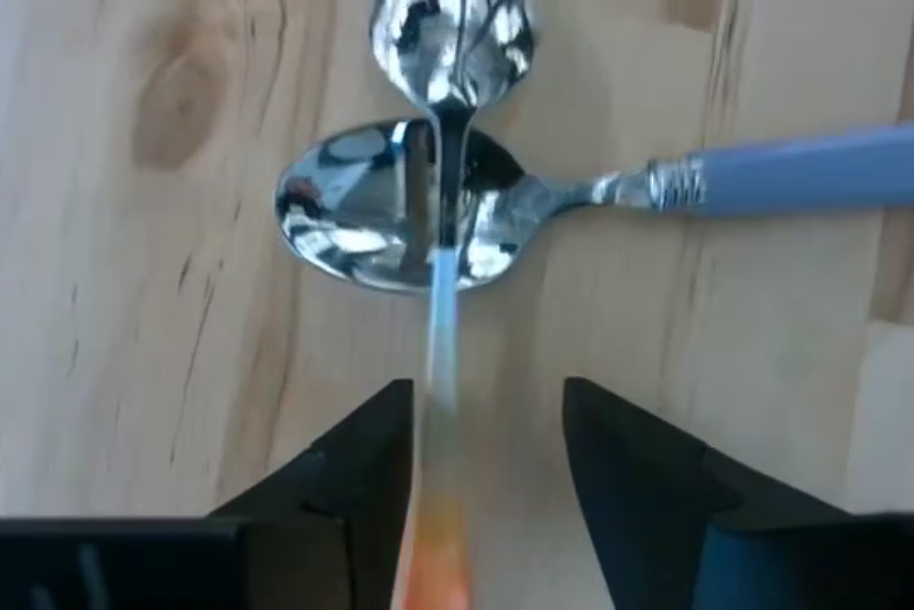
[request] Is the gripper to the left of the lavender handle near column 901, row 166 in the image? Return a boolean.
[reply] true
